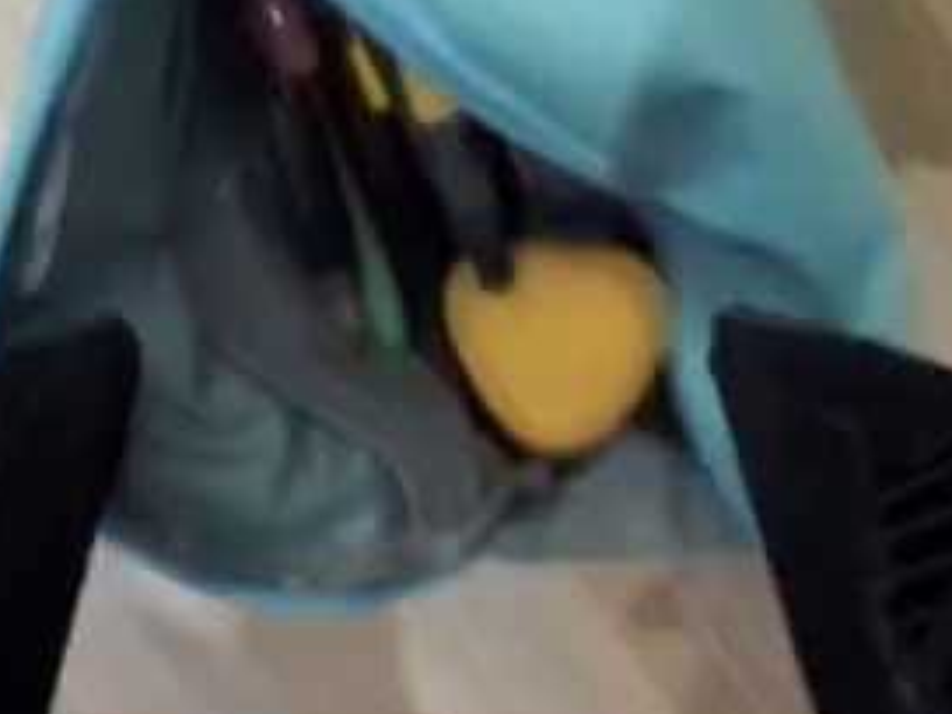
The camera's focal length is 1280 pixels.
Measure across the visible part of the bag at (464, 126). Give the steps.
Real size ≈ 13.3 cm
Endpoints: (15, 126), (859, 126)
Size in pixels = 859 − 15 = 844 px
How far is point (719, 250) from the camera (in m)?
0.22
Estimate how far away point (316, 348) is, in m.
0.24
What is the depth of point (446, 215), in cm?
23.4
